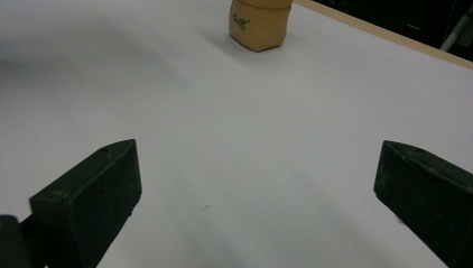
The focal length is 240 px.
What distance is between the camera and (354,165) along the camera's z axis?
205 millimetres

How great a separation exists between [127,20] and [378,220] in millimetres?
419

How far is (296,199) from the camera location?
18.0cm

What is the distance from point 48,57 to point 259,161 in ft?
0.959

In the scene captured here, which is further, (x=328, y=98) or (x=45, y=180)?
(x=328, y=98)

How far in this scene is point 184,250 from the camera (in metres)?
0.152

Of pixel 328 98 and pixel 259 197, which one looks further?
pixel 328 98

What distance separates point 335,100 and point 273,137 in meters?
0.095

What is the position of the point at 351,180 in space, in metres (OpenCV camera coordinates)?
(0.092, 0.037, 0.195)

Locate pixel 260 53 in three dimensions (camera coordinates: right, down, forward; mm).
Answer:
(33, -109, 329)

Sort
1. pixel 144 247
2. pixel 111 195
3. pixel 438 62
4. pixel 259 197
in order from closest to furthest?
pixel 111 195
pixel 144 247
pixel 259 197
pixel 438 62

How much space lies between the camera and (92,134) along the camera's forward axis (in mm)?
215

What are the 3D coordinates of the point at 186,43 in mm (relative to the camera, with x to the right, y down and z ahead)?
(-70, -127, 339)

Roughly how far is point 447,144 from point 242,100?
0.654ft

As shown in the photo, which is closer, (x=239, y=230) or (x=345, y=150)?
(x=239, y=230)

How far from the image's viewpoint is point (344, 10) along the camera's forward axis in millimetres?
1728

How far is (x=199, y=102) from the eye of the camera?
252mm

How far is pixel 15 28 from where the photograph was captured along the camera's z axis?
344mm

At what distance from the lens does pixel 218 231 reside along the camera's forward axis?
162 mm

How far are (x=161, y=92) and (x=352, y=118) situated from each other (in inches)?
7.87

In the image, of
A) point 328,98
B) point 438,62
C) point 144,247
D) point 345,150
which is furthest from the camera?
point 438,62

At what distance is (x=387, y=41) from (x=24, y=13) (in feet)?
1.854

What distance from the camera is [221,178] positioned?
7.50 inches
